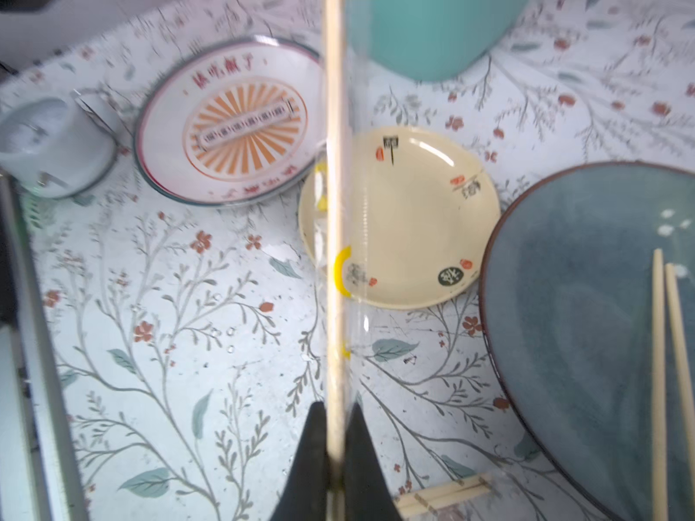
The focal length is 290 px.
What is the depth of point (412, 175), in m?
0.252
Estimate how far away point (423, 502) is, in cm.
16.9
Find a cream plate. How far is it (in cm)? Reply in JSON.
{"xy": [424, 205], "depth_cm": 24.1}
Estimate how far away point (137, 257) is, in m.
0.251
